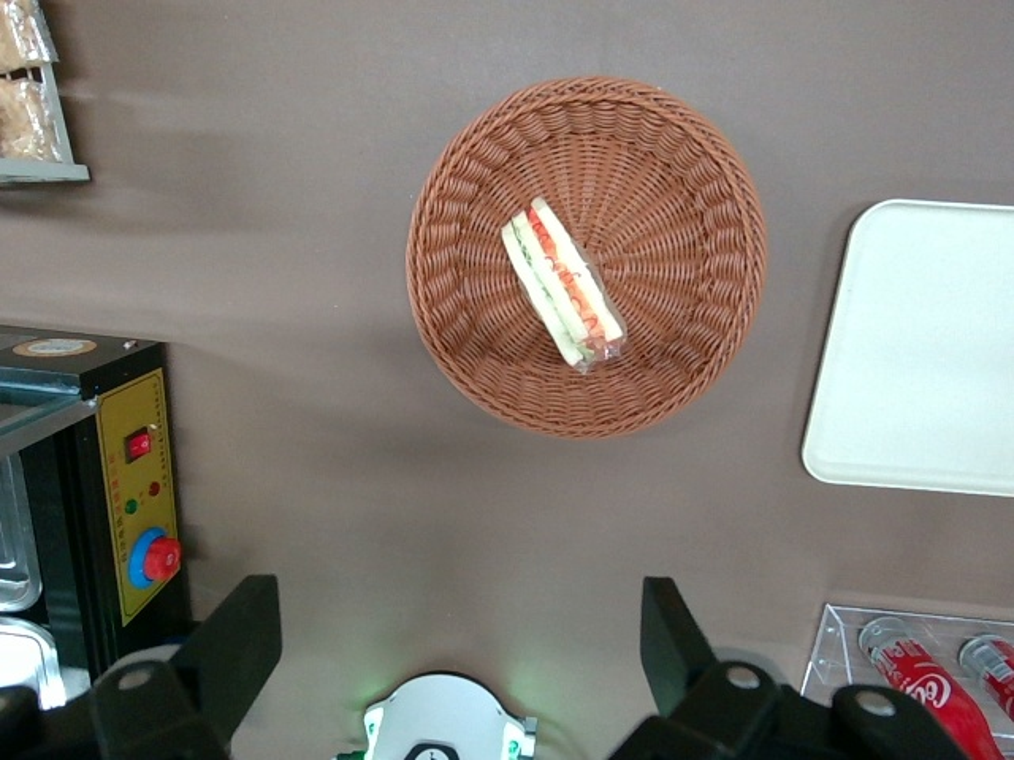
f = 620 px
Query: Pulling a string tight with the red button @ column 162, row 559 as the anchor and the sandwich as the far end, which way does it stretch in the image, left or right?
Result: right
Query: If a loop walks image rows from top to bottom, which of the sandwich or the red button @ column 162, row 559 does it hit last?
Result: the red button
